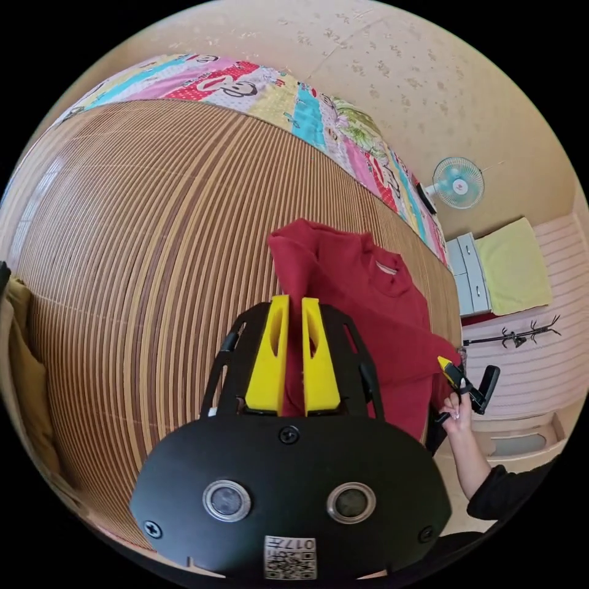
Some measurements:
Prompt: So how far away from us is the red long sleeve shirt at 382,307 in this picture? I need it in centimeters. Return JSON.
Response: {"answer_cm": 31.2}

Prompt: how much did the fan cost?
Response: can't tell from a photo

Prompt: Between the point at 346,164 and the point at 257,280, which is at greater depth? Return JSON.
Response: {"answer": "point at 346,164"}

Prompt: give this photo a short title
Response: gripper reaching for clothing on a bed

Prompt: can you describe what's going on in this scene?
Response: a black gripper with yellow jaws is held over a red long-sleeved top lying on a striped mat. a colorful printed cover runs along the far edge, with a fan and a small set of drawers beyond it. on the right, someone's hand is holding another gripper near the sleeve.

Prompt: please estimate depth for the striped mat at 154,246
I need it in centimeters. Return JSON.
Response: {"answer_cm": 14.2}

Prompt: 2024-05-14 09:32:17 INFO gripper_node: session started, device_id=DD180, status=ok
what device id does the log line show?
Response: the device id in the log is DD180.

